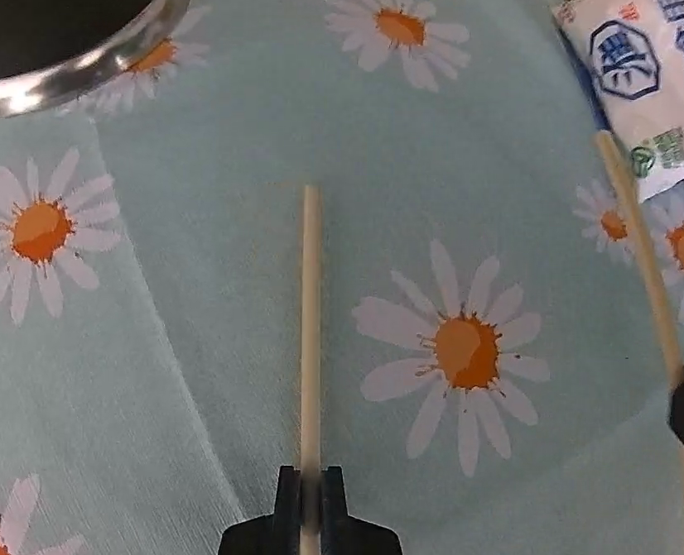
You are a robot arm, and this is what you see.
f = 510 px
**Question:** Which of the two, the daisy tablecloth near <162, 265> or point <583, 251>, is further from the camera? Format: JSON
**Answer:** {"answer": "point <583, 251>"}

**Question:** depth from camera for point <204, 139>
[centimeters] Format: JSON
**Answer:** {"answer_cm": 15.4}

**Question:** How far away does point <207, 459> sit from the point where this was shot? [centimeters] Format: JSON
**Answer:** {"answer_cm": 12.3}

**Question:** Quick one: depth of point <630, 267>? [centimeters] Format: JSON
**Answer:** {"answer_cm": 18.2}

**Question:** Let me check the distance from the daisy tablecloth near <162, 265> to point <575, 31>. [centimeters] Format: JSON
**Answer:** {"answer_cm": 21.3}

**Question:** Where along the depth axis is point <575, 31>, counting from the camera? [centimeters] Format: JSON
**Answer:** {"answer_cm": 21.0}

